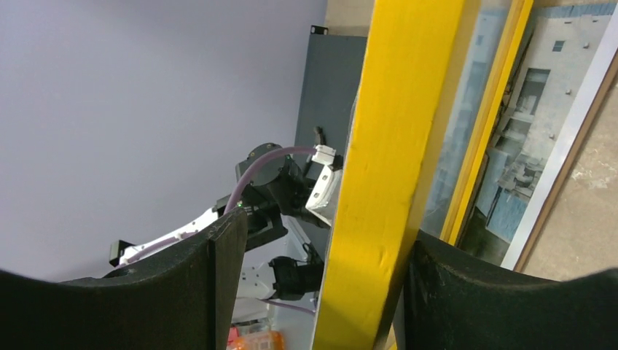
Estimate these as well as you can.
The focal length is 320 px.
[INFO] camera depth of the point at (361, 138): 8.1 cm
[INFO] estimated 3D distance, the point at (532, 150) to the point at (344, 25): 48.4 cm
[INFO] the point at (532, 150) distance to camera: 31.6 cm
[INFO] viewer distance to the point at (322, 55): 66.9 cm
